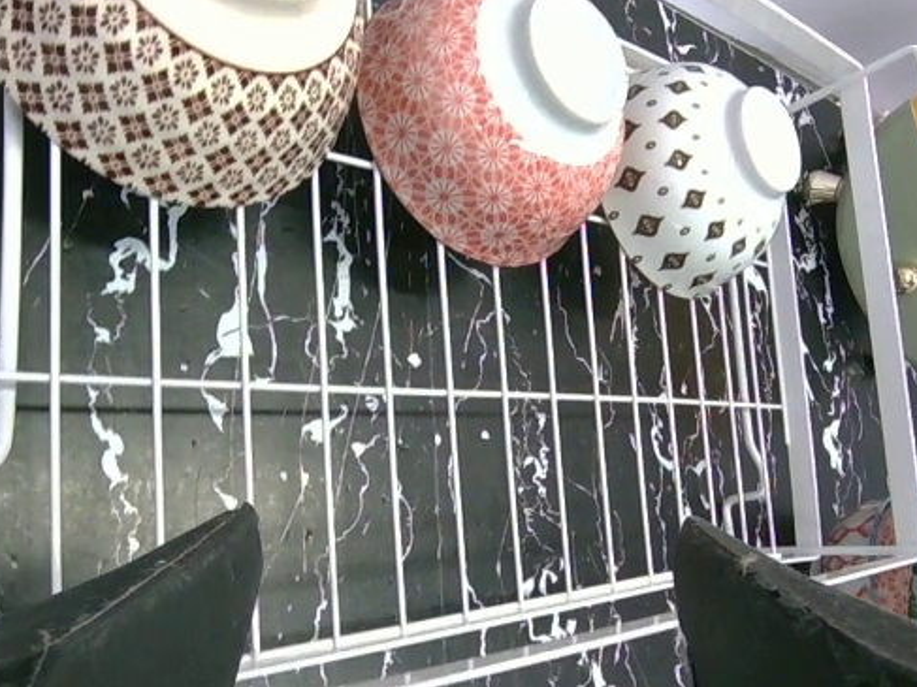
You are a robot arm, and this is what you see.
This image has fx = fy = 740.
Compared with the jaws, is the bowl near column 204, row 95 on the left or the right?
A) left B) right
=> A) left
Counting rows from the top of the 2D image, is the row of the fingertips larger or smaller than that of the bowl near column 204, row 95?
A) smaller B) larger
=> B) larger
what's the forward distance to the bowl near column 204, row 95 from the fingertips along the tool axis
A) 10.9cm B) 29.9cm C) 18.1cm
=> A) 10.9cm
